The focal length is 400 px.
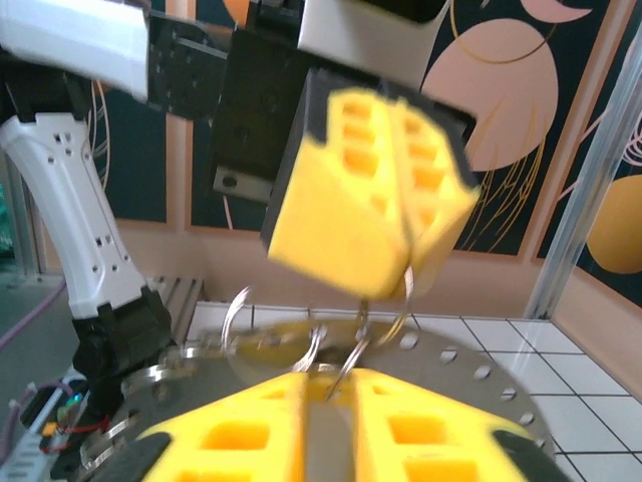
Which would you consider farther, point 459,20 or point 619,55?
point 619,55

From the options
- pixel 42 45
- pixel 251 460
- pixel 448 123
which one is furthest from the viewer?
pixel 42 45

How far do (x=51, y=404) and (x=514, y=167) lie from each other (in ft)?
2.67

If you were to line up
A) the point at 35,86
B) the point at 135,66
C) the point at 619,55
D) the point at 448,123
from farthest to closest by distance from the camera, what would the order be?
the point at 619,55 > the point at 35,86 > the point at 135,66 > the point at 448,123

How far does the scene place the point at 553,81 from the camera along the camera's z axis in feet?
2.27

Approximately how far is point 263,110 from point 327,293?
26.07 inches

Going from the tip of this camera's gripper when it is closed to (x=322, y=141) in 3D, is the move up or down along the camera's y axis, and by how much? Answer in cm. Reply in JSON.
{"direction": "up", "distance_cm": 5.9}

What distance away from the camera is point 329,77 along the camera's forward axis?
0.409 ft

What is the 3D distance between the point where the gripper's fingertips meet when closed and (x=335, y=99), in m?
0.08

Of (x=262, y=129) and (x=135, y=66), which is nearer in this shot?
(x=262, y=129)

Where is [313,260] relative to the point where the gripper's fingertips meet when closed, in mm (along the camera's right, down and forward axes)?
(-4, -31, 4)

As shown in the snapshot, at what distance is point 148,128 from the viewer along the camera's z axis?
2.120 ft

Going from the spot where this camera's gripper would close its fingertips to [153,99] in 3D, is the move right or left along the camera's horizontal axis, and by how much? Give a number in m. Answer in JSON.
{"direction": "left", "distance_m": 0.109}

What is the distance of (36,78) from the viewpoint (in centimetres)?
34.4

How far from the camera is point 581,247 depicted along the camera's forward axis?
0.80 meters

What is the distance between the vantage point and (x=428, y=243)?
8.7cm

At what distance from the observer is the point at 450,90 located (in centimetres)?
68.1

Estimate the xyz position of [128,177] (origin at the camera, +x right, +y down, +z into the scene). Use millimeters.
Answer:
(-328, -116, 674)

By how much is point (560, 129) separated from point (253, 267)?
629 millimetres

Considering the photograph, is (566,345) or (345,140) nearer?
(345,140)

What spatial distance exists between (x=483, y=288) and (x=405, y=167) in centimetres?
81.7

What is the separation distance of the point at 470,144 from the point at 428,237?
0.71m

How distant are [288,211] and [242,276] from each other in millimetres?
689

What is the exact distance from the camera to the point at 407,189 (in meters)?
0.10

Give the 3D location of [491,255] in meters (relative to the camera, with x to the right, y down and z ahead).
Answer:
(0.353, 0.021, 0.818)

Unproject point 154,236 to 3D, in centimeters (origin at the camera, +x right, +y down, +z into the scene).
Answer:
(-30.3, -1.6, 72.2)

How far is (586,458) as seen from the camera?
0.50 metres
